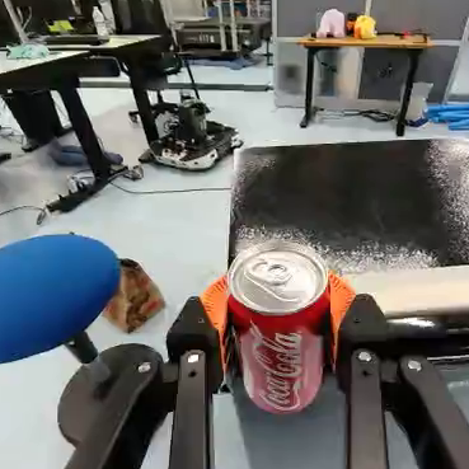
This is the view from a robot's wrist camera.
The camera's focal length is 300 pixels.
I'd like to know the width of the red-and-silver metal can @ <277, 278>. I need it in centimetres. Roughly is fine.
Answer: Something like 5 centimetres.
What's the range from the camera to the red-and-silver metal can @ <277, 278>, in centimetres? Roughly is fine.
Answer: Depth: 16 centimetres.
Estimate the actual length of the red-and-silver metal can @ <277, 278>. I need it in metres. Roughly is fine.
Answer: It's 0.11 metres long.
